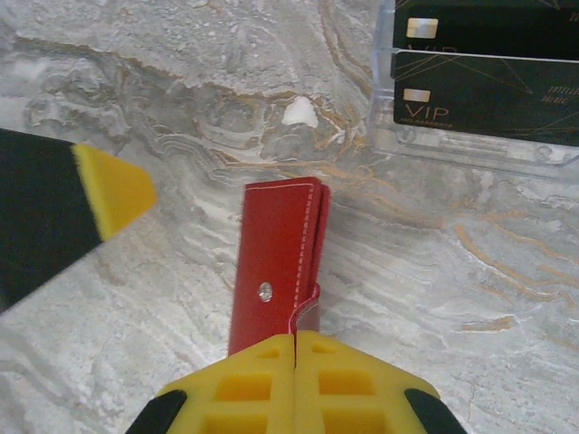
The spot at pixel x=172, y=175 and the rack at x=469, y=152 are 0.18 m apart.
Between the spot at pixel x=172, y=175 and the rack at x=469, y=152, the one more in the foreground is the rack at x=469, y=152.
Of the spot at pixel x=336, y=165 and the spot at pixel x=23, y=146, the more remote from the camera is the spot at pixel x=336, y=165.
